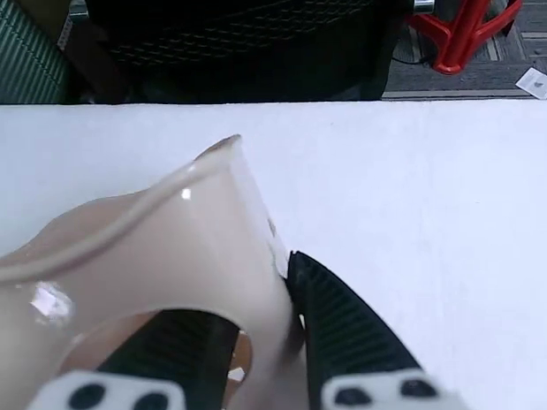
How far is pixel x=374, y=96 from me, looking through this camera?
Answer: 70.3 cm
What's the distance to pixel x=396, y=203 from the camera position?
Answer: 29.9 cm
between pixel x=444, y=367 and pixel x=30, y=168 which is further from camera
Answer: pixel x=30, y=168
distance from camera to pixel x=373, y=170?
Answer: 31.3 cm
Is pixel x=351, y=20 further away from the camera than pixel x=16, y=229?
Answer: yes
